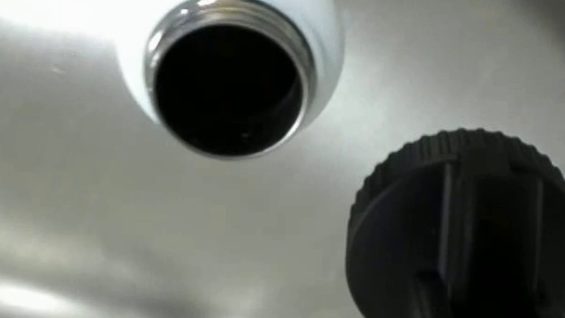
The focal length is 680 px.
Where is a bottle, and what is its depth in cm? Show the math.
Position in the image: (230, 41)
Edge pixels: (120, 33), (341, 33)
Span in pixels = 341 − 120 = 221 px
Actual span ≈ 8.4 cm
Depth = focal length × actual span ÷ span in pixels = 680 × 8.4 ÷ 221 = 25.8 cm
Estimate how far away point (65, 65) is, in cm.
47.3
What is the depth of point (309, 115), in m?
0.267
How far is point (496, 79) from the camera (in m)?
0.522
